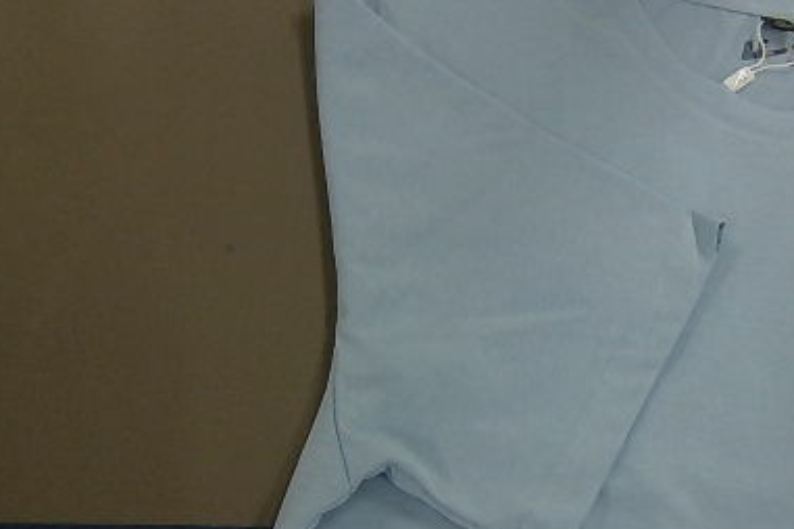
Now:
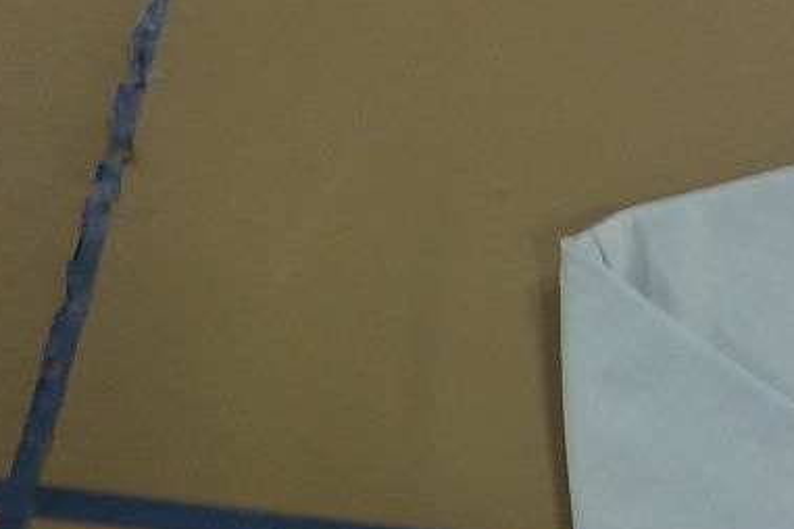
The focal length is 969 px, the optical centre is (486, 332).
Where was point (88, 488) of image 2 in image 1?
out of view
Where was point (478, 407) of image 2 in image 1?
[211, 423]
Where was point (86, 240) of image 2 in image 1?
out of view
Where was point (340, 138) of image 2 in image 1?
[80, 205]
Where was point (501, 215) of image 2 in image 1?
[224, 265]
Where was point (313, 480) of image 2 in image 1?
[71, 495]
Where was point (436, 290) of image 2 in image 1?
[171, 330]
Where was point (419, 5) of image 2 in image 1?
[146, 89]
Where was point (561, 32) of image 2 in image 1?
[270, 111]
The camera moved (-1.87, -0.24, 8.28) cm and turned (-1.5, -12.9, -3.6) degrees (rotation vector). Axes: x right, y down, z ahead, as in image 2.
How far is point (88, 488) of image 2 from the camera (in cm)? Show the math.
In image 1: out of view, so can't triangulate
Estimated depth ≈ 29.6 cm
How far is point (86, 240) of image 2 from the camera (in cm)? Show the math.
In image 1: out of view, so can't triangulate
Estimated depth ≈ 32.4 cm
